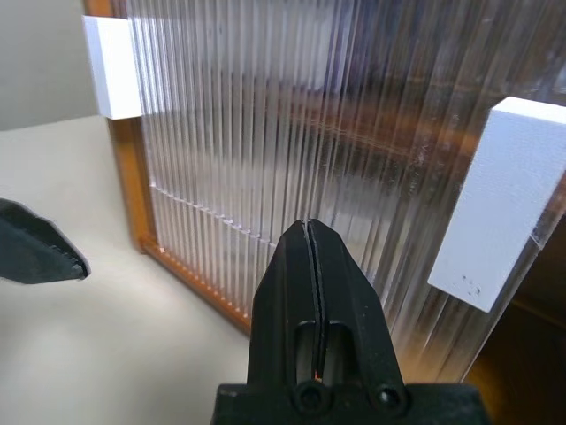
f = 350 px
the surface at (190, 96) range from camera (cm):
18.9
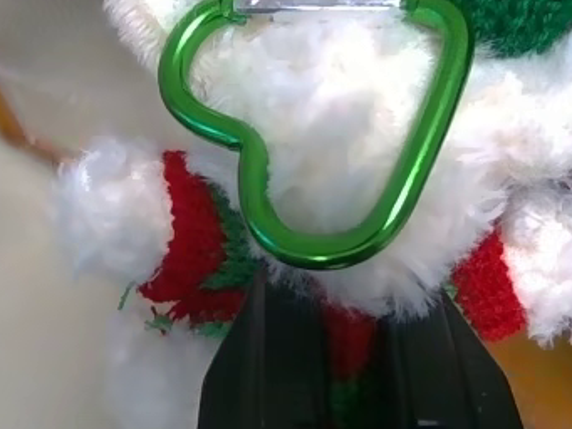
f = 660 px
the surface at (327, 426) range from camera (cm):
7.5
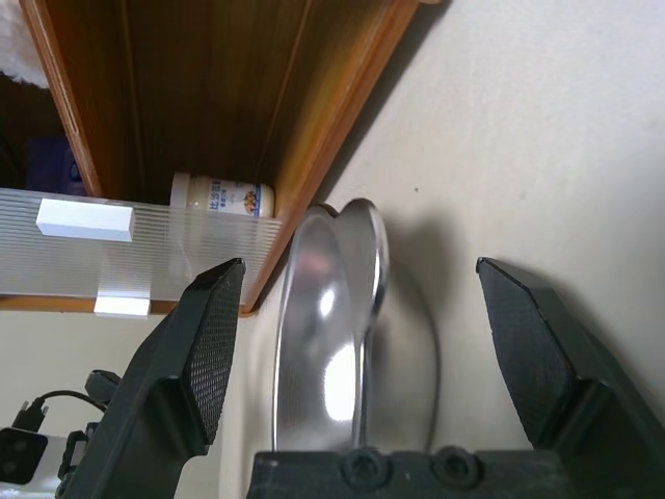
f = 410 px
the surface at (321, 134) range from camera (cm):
24.9
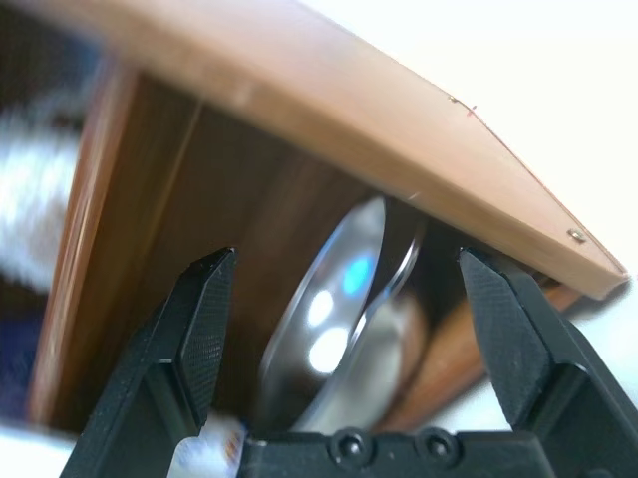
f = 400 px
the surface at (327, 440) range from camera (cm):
6.3
